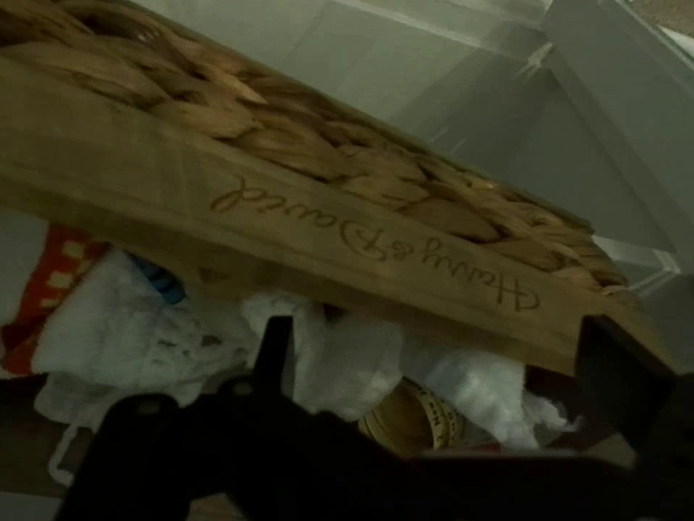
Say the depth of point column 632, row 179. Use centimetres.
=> Roughly 39.7 centimetres from the viewpoint.
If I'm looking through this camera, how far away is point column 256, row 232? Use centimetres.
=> I'd say 14.9 centimetres.
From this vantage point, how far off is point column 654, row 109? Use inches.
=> Around 14.3 inches.
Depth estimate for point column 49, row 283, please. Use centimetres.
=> 18.1 centimetres.
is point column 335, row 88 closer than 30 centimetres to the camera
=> No
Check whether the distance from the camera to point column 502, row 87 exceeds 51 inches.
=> No
